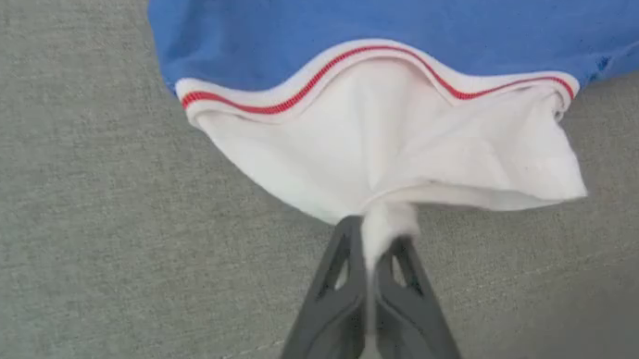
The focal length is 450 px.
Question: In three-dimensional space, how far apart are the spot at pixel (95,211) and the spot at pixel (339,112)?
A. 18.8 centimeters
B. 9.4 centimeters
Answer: B

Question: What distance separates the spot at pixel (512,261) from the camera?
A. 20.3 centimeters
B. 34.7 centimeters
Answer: A

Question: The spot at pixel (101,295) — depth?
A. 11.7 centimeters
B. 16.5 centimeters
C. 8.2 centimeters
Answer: B

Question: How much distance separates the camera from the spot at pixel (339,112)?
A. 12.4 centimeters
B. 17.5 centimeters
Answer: B

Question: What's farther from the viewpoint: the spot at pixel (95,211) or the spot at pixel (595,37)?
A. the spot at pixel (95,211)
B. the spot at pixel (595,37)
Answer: B

